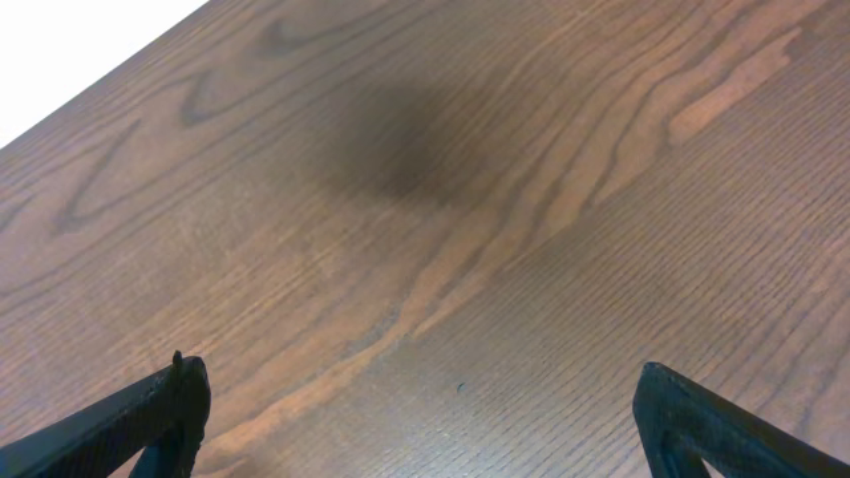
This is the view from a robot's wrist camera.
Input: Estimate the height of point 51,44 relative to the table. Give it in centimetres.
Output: About 4.7 cm
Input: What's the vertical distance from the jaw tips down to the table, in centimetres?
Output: About 19.6 cm
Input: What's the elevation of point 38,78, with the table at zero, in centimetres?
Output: About 3.3 cm
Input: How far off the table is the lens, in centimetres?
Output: About 29.5 cm
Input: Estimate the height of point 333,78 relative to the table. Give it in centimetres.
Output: About 0.0 cm
